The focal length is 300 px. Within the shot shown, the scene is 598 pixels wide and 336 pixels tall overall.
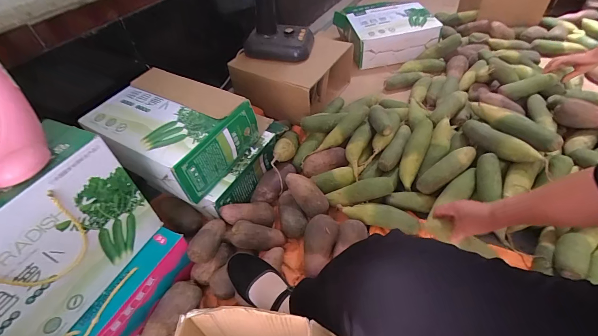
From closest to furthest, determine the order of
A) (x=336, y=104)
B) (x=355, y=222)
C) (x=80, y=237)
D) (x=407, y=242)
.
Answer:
(x=407, y=242)
(x=80, y=237)
(x=355, y=222)
(x=336, y=104)

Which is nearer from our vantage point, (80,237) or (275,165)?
(80,237)

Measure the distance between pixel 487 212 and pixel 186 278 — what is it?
2.118 ft

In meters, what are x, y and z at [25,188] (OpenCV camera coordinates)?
(-0.397, 0.030, 0.436)

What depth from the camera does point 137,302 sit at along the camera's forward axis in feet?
1.97

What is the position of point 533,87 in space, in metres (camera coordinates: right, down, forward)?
(0.792, -0.273, 1.015)

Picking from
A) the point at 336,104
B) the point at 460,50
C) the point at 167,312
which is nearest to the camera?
the point at 167,312

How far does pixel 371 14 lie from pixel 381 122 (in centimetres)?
81.9

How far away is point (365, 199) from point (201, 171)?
0.42 metres

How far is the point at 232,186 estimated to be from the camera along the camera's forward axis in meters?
0.79

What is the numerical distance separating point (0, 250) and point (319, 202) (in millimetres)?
602

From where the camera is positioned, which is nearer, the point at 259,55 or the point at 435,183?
the point at 435,183

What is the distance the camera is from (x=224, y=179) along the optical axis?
0.78 meters

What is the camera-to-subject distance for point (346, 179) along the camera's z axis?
87.4cm

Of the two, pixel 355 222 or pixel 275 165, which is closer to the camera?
pixel 355 222

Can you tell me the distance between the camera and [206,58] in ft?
3.93

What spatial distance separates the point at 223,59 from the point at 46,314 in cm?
96.5

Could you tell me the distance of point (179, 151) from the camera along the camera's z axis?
66.2 centimetres

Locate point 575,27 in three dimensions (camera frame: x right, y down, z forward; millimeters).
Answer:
(1333, -680, 1451)

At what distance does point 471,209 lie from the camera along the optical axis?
563 mm

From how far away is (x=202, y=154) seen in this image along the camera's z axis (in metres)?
0.69

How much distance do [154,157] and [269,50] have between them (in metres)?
0.66

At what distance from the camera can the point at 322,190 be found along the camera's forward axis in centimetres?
85.3
